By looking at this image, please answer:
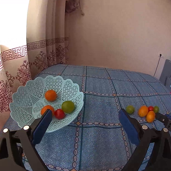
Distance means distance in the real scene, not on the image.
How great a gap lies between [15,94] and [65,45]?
0.95 meters

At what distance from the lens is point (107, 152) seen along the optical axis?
0.14 m

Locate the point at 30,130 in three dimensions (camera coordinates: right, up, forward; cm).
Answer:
(-5.3, -4.3, 6.0)

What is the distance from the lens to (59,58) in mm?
751

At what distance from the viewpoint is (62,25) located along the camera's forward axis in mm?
592

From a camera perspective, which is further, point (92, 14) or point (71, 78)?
point (92, 14)

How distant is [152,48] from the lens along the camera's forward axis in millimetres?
923

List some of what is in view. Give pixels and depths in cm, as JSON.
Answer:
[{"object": "green fruit", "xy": [68, 106], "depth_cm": 20.0}, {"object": "red tomato", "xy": [59, 113], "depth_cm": 20.1}, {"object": "pale blue lattice basket", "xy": [30, 92], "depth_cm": 24.7}]

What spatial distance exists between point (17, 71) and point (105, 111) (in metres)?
0.40

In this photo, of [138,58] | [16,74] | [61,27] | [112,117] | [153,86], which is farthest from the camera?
[138,58]

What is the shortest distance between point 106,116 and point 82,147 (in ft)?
0.38

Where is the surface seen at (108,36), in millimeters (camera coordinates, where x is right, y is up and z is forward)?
(290, 635, 933)

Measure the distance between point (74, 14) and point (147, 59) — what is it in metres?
1.24

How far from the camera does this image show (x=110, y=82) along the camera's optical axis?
38.5 centimetres

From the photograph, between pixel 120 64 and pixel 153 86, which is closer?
pixel 153 86

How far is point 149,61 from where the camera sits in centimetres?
104.4

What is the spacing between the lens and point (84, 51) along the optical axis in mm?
1064

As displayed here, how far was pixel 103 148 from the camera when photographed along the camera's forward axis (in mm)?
152
